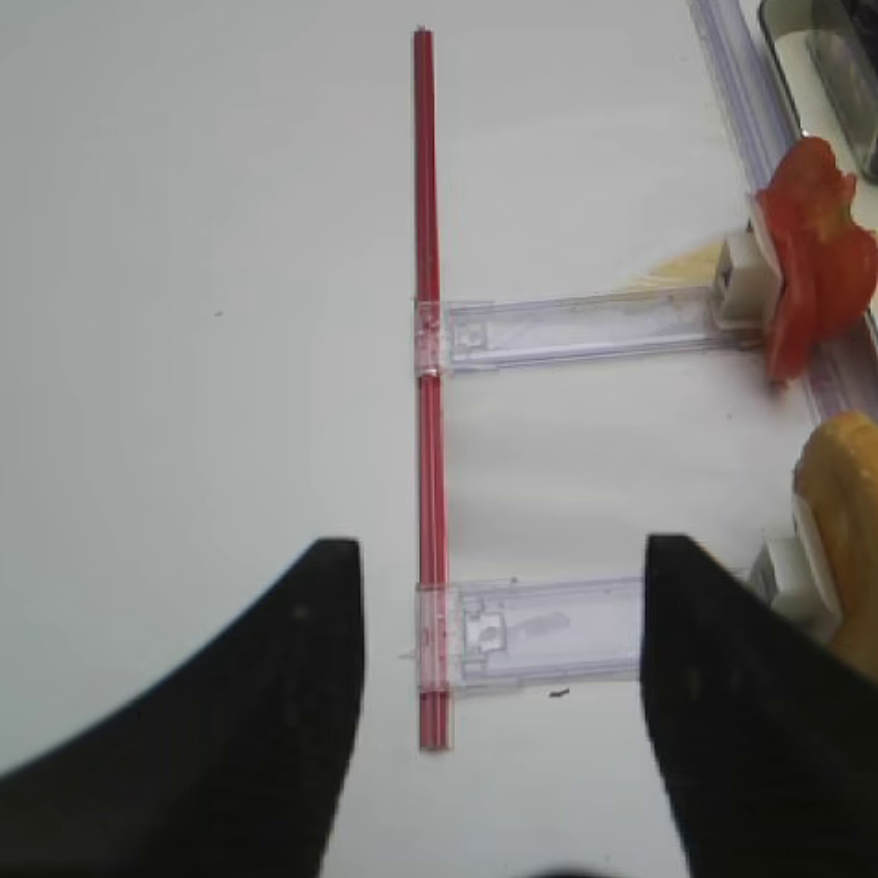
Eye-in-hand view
**Question:** how much distance between gripper fingers and the tomato slices near 817,270
(in centimeters) No need to be exact.
**Answer:** Something like 28 centimeters.

